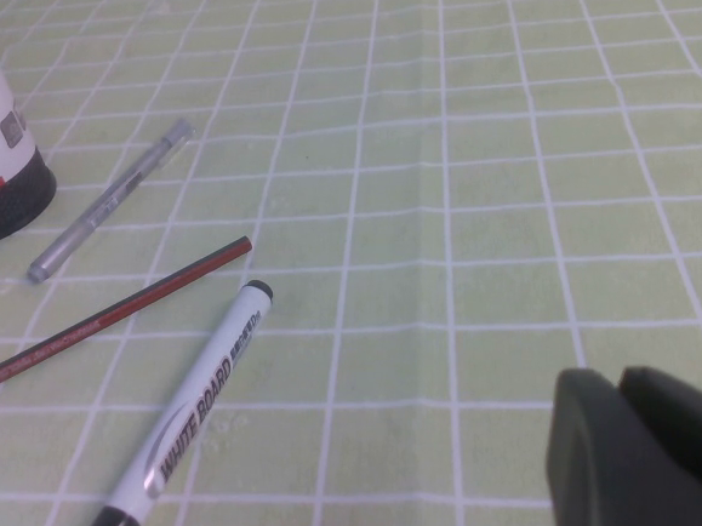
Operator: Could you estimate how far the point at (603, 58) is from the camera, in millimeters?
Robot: 440
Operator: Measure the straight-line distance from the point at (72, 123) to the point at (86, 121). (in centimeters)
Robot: 1.0
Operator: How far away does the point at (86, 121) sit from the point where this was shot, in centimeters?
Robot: 47.1
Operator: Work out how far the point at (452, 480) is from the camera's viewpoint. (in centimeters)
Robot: 24.4
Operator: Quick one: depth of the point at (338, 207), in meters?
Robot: 0.370
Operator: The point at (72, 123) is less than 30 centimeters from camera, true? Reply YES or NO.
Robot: NO
